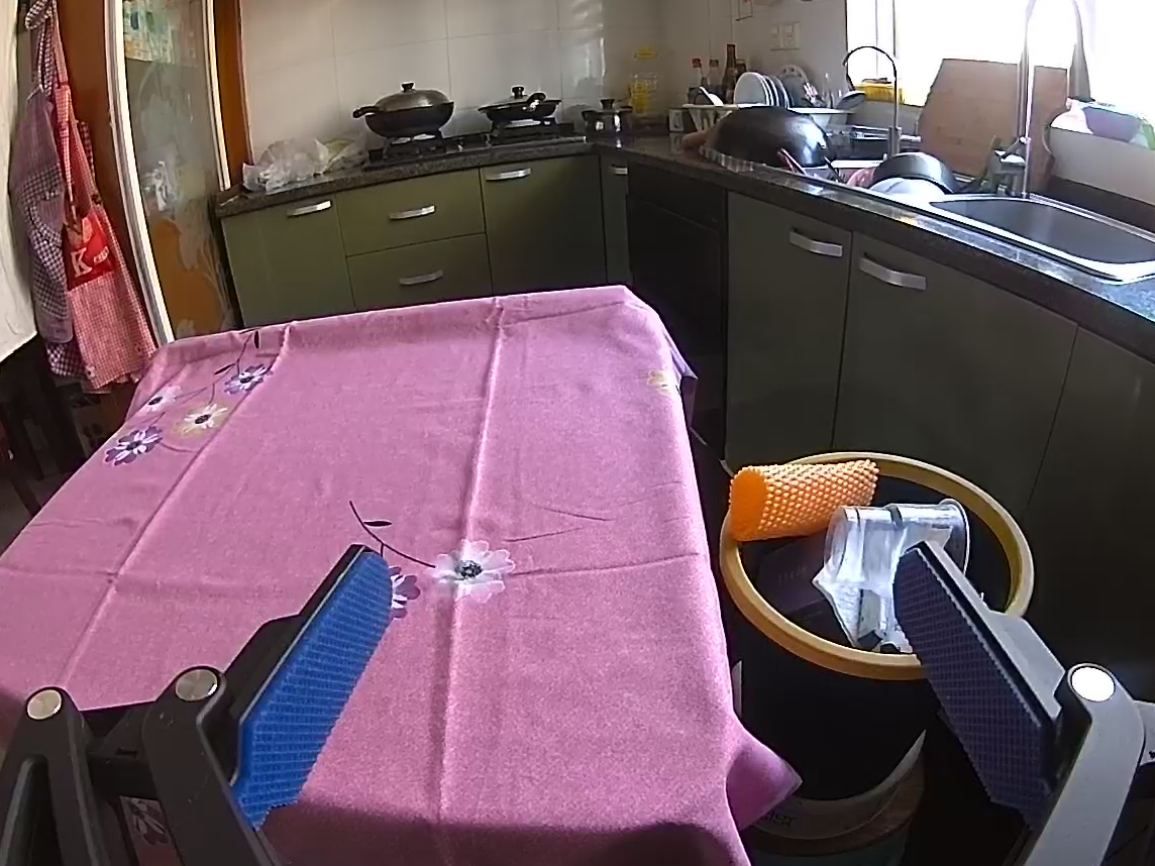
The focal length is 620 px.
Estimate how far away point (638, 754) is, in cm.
23.7
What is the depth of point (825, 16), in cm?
152.2
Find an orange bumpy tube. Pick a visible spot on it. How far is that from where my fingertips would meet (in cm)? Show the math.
Where the fingertips would meet: at (637, 554), depth ≈ 12.9 cm
Orange bumpy tube: at (803, 498), depth ≈ 43.9 cm
Ahead = object depth − fingertip depth = 43.9 − 12.9 = 31.0 cm
Right of the fingertips ≈ 12.4 cm
Down from the fingertips ≈ 4.8 cm
Distance = √(ahead² + right² + down²) = √(31.0² + 12.4² + 4.8²) = 33.7 cm
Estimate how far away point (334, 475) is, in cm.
43.4
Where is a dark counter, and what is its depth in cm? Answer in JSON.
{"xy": [1146, 324], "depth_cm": 43.9}
